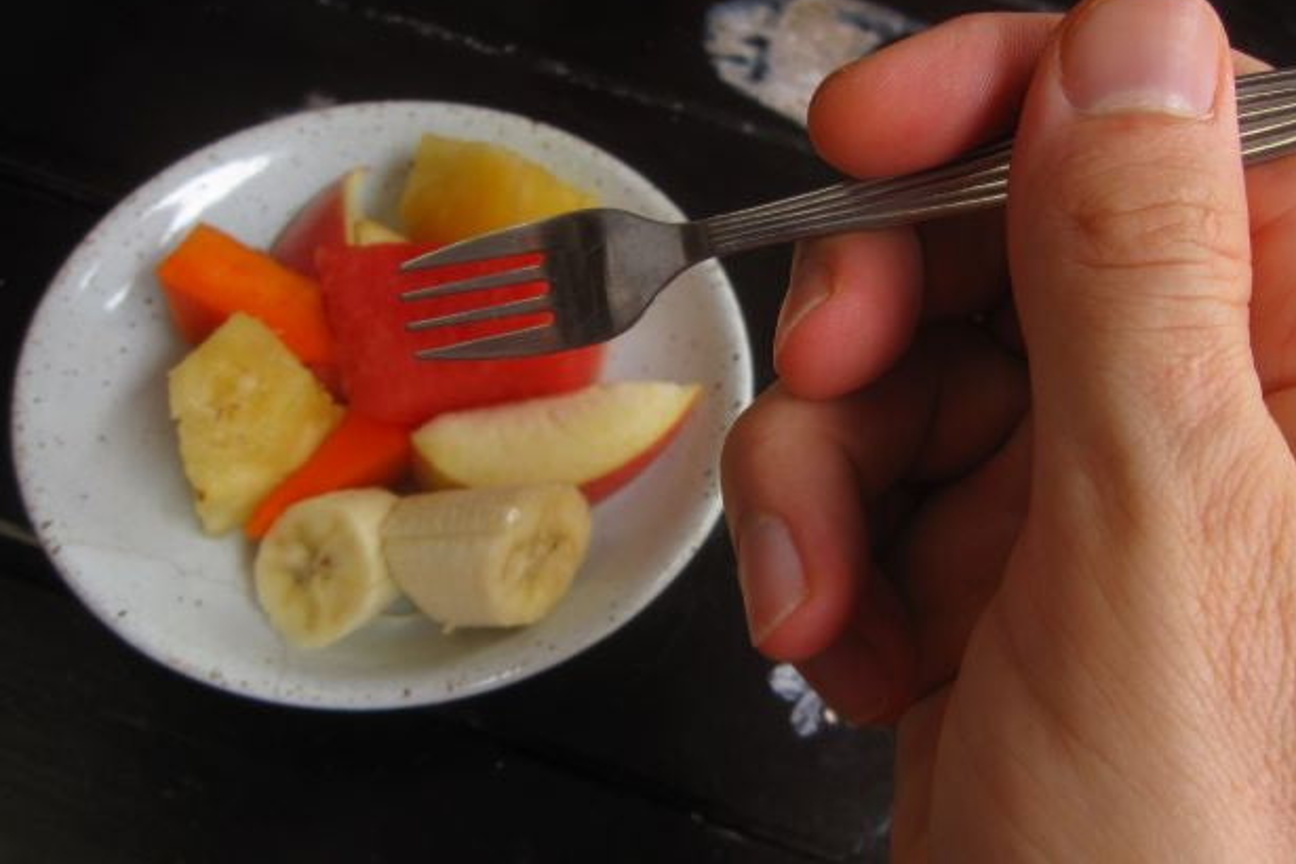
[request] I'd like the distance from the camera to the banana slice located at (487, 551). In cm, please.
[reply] roughly 41.2 centimetres
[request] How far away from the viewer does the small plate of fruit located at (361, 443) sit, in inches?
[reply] roughly 17.9 inches
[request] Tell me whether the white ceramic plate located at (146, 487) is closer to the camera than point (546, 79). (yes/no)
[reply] yes
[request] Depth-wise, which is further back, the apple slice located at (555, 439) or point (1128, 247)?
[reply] the apple slice located at (555, 439)
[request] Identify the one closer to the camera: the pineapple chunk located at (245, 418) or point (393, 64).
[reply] the pineapple chunk located at (245, 418)
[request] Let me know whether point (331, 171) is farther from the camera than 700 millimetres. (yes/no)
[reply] no
